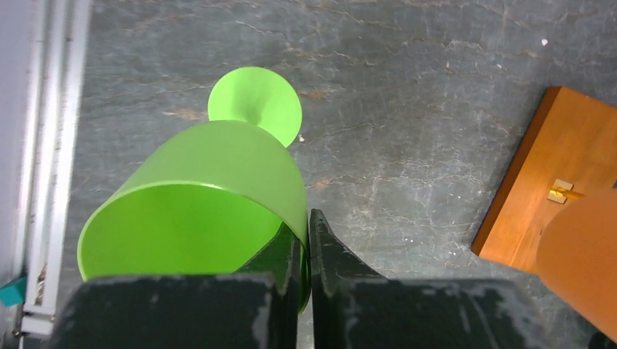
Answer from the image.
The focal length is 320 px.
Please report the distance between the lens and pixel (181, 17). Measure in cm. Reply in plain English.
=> It's roughly 31.0cm from the lens.
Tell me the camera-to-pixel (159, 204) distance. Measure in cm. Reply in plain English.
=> About 14.7cm from the camera.
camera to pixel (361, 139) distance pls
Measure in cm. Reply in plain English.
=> 35.2cm.
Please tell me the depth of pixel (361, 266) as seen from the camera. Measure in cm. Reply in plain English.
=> Roughly 8.1cm.
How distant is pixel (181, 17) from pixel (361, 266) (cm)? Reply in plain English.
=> Just about 32.5cm.
